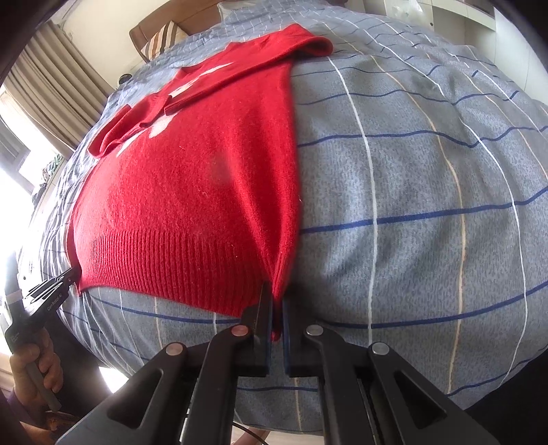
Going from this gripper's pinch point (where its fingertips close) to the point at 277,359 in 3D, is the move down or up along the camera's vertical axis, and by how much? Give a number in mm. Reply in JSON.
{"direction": "down", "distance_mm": 30}

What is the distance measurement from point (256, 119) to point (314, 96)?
0.050m

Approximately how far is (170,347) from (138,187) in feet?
0.423

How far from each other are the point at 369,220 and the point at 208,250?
80mm

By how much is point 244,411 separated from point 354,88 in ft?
0.807

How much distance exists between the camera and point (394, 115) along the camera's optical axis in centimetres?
10.3

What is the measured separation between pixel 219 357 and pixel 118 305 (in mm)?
140

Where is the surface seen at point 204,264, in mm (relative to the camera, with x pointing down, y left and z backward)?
(15, 38, -105)

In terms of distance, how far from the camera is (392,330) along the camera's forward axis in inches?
2.98

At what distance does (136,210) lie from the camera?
13.1 centimetres

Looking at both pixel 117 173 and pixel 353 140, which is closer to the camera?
pixel 353 140

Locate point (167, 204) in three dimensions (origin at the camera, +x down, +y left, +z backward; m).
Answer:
(-0.019, 0.069, -0.121)

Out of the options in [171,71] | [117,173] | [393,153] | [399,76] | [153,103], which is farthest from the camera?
[171,71]

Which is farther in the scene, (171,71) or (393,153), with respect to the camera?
(171,71)

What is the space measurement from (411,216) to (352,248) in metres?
0.031

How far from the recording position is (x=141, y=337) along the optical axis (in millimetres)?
127

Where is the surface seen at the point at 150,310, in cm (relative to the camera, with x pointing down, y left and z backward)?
(5.4, 8.9, -12.3)

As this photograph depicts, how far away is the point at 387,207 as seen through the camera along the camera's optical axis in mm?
84

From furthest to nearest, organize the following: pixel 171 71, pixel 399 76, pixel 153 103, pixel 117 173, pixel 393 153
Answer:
1. pixel 171 71
2. pixel 153 103
3. pixel 117 173
4. pixel 399 76
5. pixel 393 153

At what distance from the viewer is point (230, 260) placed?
0.104 m

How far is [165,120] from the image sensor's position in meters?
0.179

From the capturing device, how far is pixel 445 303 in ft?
0.223

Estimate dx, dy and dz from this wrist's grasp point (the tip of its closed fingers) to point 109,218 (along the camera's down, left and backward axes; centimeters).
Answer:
(-5.1, 15.0, -1.5)

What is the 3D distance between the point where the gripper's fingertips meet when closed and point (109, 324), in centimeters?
17.4

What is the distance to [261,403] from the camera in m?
0.101

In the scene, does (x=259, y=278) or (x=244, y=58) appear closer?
(x=259, y=278)

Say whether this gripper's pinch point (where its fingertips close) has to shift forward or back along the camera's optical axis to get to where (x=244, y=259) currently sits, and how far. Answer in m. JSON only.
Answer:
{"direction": "back", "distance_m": 0.026}
